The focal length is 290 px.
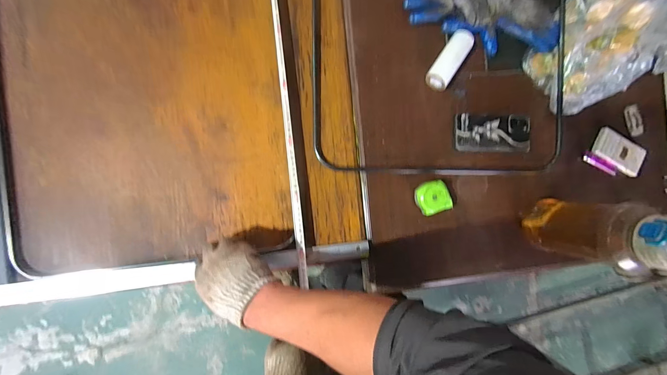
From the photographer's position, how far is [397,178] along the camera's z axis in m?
0.557

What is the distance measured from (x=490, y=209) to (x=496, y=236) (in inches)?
2.18

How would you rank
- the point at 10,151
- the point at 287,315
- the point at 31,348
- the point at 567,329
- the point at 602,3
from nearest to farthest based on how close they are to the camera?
the point at 287,315 < the point at 10,151 < the point at 602,3 < the point at 31,348 < the point at 567,329

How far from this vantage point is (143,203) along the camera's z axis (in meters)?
0.507

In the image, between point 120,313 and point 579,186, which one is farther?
point 120,313

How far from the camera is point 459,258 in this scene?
0.576 m

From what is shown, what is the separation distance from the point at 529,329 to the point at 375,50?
1534 mm

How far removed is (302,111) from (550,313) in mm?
1650

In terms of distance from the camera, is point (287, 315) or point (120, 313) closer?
point (287, 315)

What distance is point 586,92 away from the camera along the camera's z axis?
55.2 centimetres

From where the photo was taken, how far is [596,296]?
146.7 cm

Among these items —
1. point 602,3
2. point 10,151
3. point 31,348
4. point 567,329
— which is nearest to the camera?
point 10,151

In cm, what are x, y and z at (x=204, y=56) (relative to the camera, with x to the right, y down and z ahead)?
(-22.6, -23.0, 51.5)

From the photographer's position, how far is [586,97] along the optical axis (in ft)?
1.808

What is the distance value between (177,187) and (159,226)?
0.075 metres

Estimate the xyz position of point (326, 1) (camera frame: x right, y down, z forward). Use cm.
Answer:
(-1.3, -34.6, 54.6)

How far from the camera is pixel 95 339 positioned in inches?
47.31

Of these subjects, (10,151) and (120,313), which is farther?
(120,313)

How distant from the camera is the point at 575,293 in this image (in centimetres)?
145.3

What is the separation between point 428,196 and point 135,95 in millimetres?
540

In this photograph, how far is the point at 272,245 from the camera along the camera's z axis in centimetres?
53.3

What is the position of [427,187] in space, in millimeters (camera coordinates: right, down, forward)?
(169, 0, 528)

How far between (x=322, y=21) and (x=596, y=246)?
0.576m
